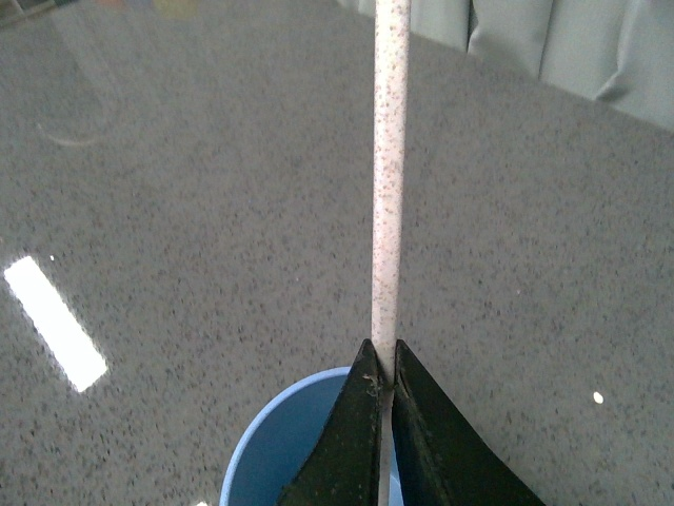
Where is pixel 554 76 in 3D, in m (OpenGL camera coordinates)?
(0.222, 0.186, -0.425)

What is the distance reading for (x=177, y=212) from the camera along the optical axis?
340mm

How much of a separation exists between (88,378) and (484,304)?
10.08 inches

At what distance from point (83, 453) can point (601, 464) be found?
0.279 meters

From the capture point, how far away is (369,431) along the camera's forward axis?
0.069m

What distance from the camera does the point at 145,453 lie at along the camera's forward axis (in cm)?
23.2

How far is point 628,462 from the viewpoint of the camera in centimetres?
21.2

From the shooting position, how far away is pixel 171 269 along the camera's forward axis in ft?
1.004

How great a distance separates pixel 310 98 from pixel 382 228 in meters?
0.371

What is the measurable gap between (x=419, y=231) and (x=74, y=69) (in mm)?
461

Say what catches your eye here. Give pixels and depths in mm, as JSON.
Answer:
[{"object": "stick", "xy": [389, 157], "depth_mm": 78}]

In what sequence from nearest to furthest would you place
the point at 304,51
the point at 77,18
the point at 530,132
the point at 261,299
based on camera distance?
the point at 261,299 → the point at 530,132 → the point at 304,51 → the point at 77,18

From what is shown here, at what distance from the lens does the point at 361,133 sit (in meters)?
0.383

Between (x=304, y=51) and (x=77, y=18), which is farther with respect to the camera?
(x=77, y=18)

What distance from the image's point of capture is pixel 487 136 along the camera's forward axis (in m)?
0.373

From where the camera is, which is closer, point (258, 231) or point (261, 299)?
point (261, 299)

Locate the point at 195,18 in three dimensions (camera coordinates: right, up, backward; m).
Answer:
(-0.186, 0.313, -0.543)

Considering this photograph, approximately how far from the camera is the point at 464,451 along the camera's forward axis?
66mm
